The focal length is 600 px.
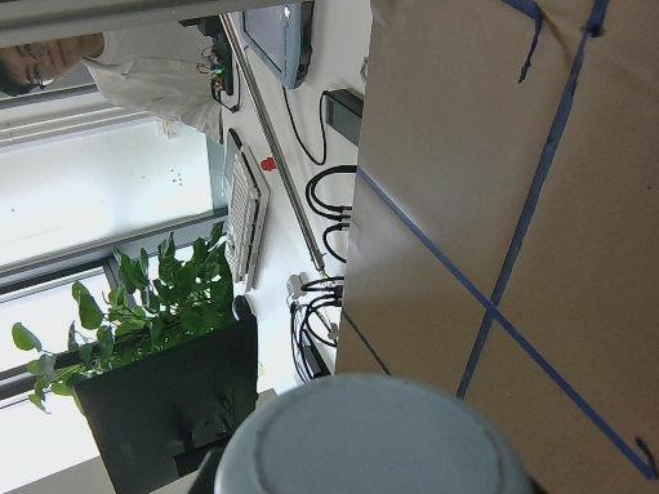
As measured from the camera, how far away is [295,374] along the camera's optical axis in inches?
53.07

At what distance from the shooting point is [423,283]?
63.1cm

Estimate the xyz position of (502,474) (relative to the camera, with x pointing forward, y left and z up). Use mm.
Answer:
(113, -32, -43)

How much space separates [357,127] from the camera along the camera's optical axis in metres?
0.752

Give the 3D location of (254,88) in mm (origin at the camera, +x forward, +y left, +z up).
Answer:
(1070, 133, 282)

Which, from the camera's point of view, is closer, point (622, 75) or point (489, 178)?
point (622, 75)

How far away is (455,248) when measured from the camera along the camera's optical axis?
562mm

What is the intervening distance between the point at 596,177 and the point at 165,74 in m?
1.335

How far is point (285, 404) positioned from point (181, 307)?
9.864 feet

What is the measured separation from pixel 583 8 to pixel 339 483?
14.12 inches

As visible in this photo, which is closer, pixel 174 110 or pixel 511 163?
pixel 511 163

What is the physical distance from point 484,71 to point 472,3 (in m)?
0.050

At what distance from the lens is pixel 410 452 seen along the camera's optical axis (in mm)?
117

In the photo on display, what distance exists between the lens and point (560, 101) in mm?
408

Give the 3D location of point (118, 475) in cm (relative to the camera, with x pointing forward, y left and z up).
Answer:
(115.8, 41.5, -44.9)

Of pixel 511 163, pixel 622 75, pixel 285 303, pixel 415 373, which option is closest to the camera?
pixel 622 75

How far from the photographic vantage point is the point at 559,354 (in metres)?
0.478

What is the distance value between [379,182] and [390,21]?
16.9 centimetres

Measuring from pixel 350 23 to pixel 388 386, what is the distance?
2.280ft

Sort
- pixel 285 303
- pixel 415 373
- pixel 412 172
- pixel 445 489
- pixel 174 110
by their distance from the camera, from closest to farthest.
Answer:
pixel 445 489 < pixel 412 172 < pixel 415 373 < pixel 285 303 < pixel 174 110

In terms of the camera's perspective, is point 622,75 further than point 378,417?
Yes

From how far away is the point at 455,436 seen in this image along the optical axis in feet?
0.398

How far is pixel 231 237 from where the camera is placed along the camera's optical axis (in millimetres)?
1487
